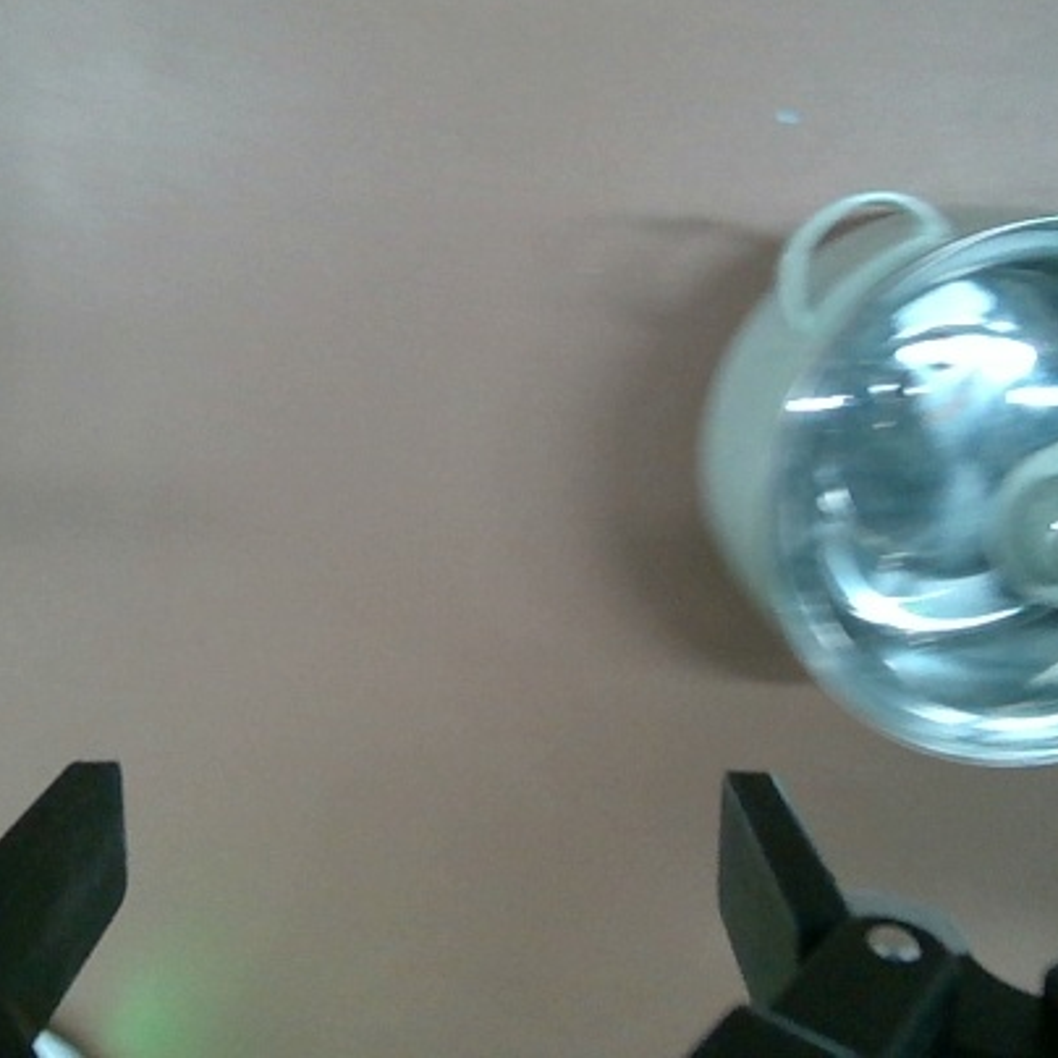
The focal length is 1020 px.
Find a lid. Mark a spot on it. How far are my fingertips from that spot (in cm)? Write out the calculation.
Where the fingertips would meet: pixel (423, 824), depth ≈ 16.4 cm
Lid: pixel (1046, 462), depth ≈ 42.2 cm
Forward = object depth - fingertip depth = 42.2 - 16.4 = 25.8 cm
Right of the fingertips ≈ 24.4 cm
Down from the fingertips ≈ -5.3 cm
Distance = √(forward² + right² + down²) = √(25.8² + 24.4² + (-5.3)²) = 35.9 cm
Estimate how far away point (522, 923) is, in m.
0.628
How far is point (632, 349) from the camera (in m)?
0.552
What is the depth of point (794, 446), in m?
0.426
